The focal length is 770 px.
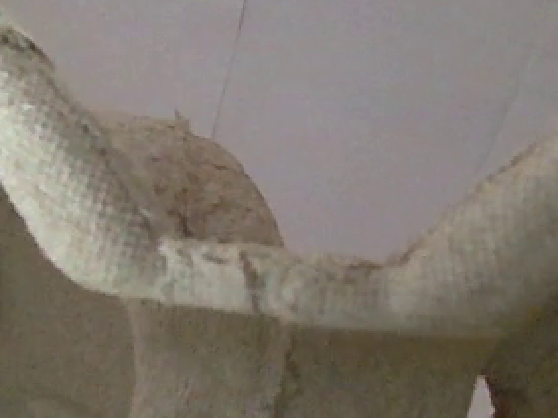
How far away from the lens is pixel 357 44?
174 mm

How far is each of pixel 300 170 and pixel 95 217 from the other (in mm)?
127

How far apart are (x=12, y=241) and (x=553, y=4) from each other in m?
0.121

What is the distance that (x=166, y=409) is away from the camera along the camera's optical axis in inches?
2.42

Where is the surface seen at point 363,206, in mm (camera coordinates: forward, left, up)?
(183, -20, 1)

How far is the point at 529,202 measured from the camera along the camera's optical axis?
0.054 meters

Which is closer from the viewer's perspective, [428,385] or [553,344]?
[428,385]

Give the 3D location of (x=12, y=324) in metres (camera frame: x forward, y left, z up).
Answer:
(0.122, 0.042, -0.018)

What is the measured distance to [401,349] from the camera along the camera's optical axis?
0.195 ft

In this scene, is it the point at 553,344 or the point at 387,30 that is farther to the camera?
the point at 387,30

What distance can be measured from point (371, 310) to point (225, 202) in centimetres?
2.1

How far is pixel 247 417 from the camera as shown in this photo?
5.9 cm

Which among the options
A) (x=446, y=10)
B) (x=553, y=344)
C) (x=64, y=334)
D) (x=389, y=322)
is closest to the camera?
(x=389, y=322)

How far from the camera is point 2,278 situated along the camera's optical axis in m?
0.120

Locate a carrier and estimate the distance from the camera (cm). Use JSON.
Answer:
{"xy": [296, 381], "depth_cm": 5.9}

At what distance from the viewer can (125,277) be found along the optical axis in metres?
0.059

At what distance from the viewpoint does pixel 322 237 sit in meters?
0.187

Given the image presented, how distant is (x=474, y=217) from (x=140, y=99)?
5.57 inches
